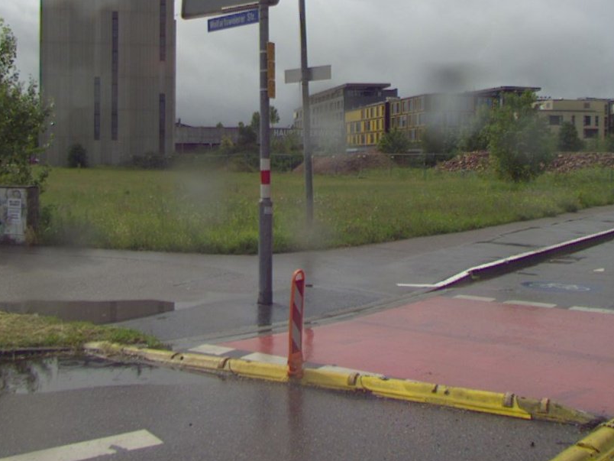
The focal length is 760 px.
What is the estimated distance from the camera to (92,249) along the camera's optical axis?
12577 millimetres

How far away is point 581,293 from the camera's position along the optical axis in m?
9.77

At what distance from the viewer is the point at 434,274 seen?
10.8 m

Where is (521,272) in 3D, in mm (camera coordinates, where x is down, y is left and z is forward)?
(560, -3113, 11664)

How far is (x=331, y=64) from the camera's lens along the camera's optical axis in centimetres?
1398

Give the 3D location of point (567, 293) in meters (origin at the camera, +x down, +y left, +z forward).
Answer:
(0.70, -3.08, 9.59)

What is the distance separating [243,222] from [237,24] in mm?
7434

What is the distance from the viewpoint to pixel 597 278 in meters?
11.0

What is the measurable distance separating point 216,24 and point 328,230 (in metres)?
6.00

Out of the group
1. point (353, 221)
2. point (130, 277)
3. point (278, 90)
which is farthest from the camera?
point (353, 221)

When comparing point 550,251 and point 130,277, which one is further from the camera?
point 550,251

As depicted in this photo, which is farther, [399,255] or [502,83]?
[502,83]

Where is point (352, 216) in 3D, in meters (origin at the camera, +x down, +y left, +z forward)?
(-0.33, -1.02, 17.80)

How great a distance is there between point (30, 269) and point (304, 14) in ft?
22.4

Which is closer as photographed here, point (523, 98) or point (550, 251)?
point (550, 251)

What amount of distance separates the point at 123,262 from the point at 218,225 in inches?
160

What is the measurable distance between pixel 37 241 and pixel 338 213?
7.44 metres

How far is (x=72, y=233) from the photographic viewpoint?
12.8 meters

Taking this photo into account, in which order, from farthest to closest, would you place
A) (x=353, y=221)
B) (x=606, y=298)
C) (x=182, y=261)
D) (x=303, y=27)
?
(x=353, y=221) → (x=303, y=27) → (x=182, y=261) → (x=606, y=298)

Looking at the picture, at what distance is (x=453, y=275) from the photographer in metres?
10.7

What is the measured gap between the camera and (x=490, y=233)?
16.1 metres

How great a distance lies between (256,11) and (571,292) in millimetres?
5012

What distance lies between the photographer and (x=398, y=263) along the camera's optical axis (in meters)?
11.6
